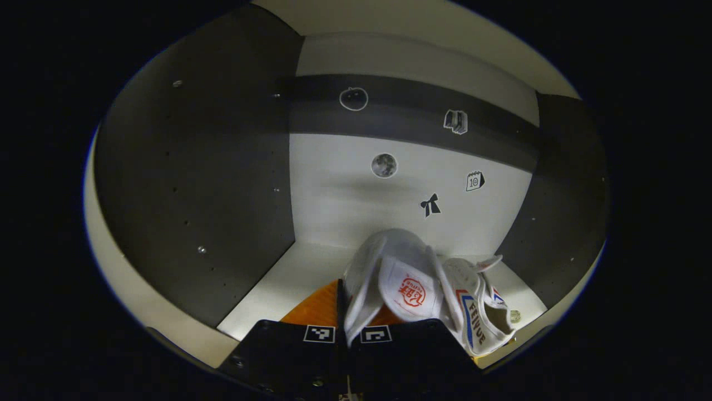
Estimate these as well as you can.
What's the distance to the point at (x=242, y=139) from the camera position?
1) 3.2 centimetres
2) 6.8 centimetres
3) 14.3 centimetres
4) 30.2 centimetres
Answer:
3)
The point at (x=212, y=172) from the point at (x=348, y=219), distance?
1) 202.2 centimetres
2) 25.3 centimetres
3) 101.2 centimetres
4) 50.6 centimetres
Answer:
2)
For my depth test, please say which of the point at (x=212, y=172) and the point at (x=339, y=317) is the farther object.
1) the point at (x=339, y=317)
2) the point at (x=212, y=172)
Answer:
2)
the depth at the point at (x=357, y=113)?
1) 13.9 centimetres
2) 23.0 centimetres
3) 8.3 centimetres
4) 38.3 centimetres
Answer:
2)
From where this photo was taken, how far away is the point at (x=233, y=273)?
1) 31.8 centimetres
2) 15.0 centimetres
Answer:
2)
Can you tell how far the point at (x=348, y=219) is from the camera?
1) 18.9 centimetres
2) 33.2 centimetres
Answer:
2)
